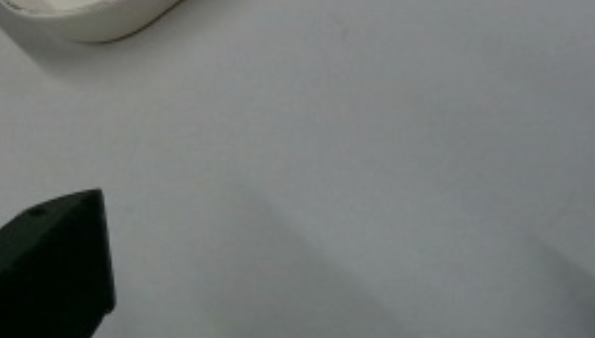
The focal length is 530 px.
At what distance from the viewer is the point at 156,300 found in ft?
0.396

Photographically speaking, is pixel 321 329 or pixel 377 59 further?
pixel 377 59

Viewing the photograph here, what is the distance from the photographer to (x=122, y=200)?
13.7cm

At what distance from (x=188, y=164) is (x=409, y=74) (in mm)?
64

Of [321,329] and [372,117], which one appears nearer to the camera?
[321,329]

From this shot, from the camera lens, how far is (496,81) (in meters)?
0.136

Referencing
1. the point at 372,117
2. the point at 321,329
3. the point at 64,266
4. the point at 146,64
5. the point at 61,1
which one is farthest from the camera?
the point at 61,1

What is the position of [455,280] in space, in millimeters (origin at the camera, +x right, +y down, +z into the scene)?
(34, 24, 111)

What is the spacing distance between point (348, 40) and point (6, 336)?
117 mm

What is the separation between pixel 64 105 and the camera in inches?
6.25

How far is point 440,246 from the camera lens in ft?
0.379

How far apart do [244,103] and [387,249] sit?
5.8 centimetres

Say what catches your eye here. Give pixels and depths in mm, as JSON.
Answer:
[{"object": "tray", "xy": [110, 10], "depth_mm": 154}]

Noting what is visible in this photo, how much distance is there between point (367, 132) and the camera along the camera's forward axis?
135 millimetres

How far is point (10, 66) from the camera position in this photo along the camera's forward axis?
0.565ft

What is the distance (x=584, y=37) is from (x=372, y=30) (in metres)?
0.058

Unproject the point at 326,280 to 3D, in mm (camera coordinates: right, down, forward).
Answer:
(7, 25, 116)

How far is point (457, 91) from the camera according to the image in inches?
5.39
